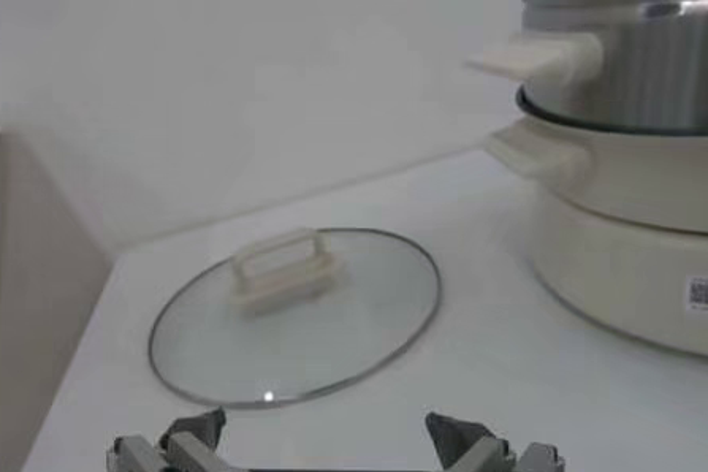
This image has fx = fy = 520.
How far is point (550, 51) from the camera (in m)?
0.281
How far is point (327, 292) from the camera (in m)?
0.497
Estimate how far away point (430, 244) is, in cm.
53.2
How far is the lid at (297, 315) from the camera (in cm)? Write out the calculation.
Real size ≈ 27.4 cm
Endpoints: (150, 362), (437, 271)
Apparent size = sqrt((437 - 150)^2 + (362 - 271)^2) = 301 px
Depth = focal length * real size / apparent size = 520 * 27.4 / 301 = 47.3 cm
